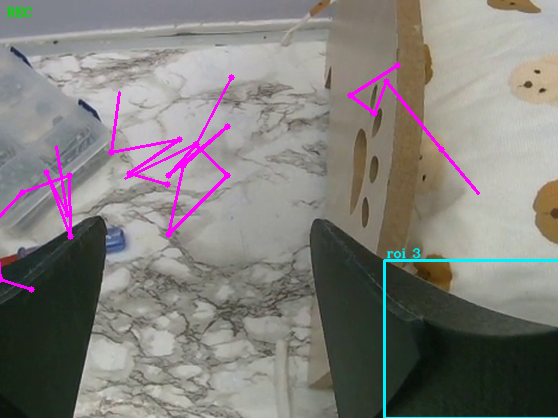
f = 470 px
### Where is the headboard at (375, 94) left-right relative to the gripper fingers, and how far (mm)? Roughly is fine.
right by 89 mm

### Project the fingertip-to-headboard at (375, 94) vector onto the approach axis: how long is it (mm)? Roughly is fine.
116 mm

